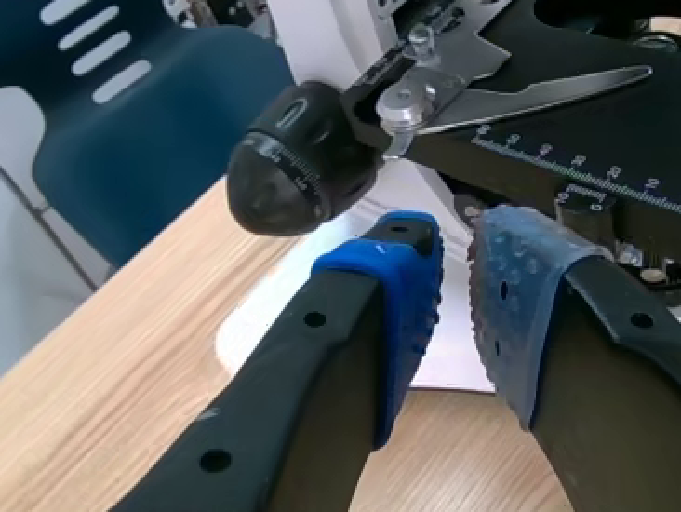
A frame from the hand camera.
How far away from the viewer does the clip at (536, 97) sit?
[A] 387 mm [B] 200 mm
B
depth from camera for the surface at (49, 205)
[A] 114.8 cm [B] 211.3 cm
A
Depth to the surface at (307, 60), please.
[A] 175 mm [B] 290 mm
B
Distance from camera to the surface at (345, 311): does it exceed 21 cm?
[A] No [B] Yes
A
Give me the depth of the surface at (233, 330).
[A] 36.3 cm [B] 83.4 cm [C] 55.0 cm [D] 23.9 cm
A
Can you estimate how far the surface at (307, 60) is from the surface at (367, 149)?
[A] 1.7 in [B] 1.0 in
A
